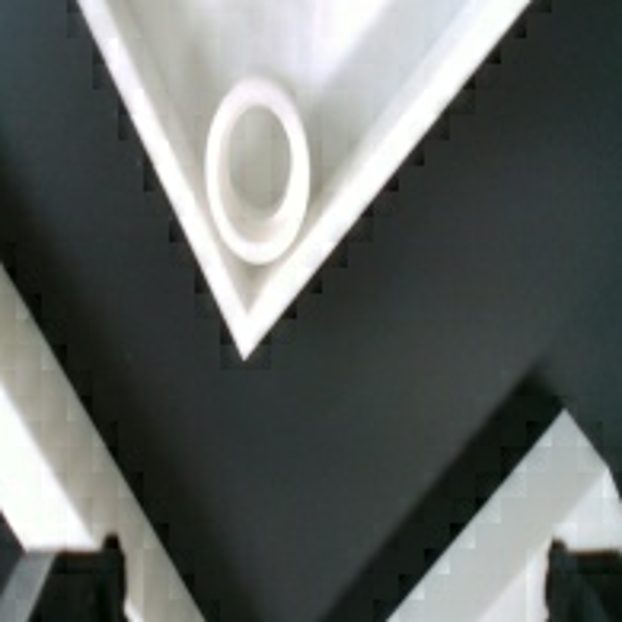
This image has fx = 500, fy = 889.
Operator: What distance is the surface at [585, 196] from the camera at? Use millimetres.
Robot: 192 millimetres.
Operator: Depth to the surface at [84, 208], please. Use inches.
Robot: 7.1 inches.
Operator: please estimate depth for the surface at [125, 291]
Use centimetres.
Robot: 18.7 centimetres.
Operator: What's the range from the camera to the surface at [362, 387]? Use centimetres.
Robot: 19.9 centimetres.
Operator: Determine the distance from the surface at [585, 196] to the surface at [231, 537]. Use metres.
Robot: 0.157 metres.
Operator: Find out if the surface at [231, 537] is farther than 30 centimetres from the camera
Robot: No.
